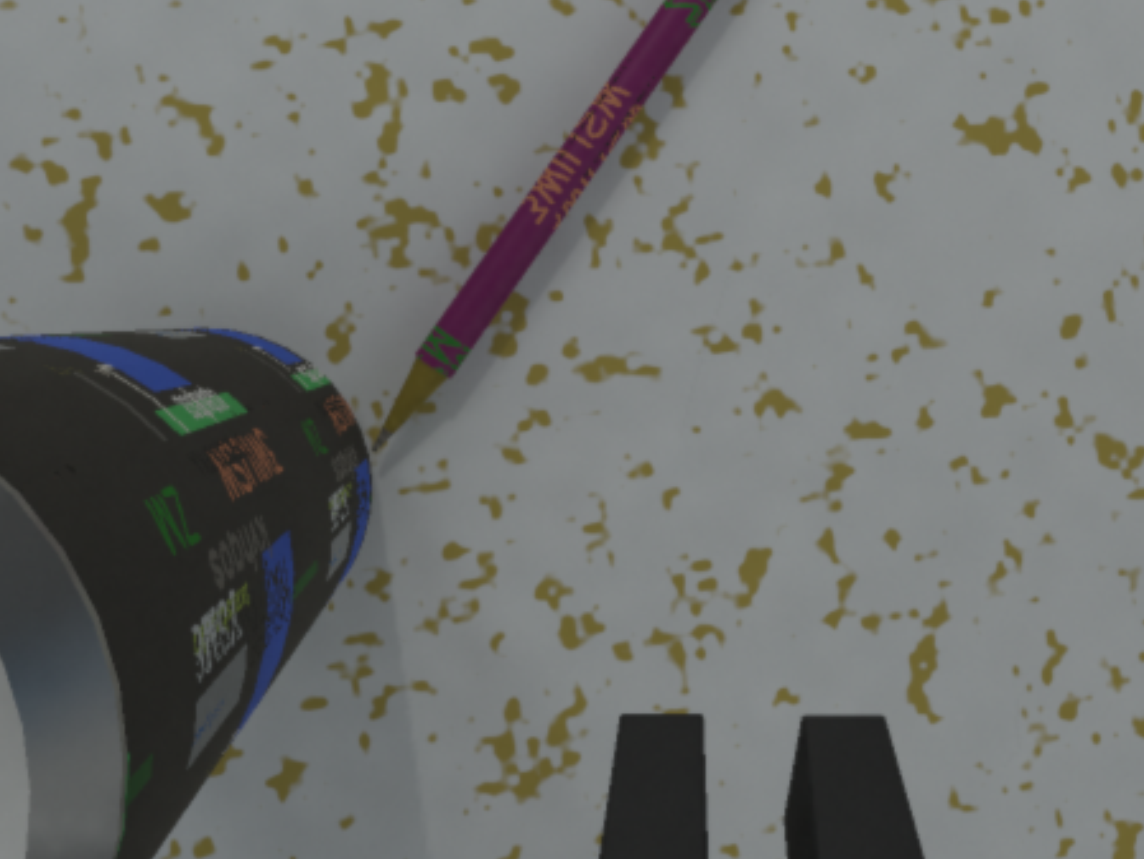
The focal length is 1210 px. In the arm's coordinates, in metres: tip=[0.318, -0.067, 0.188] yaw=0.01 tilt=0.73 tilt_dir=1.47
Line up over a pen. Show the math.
Pen: at (615, 105)
Going straight down, the gripper lands at: (643, 559)
Gap right in the image ≈ -0.006 m
Gap up in the image ≈ 0.077 m
Image right, in the arm's axes = (cos(yaw), sin(yaw)) = (cos(0.01), sin(0.01)) = (1.000, 0.010)
Image up, in the arm's axes = (-sin(yaw), cos(yaw)) = (-0.010, 1.000)
Move = gap right · image right + gap up · image up = -0.006 · (1.000, 0.010) + 0.077 · (-0.010, 1.000) = (-0.007, 0.077) m
Goal = tip + move = (0.318, -0.067) + (-0.007, 0.077) = (0.311, 0.010) m
Length of the move = √((-0.007)² + 0.077²) = 0.077 m
Lined up before the move (within 0.02 m)? 0.077 ≥ 0.02, so no
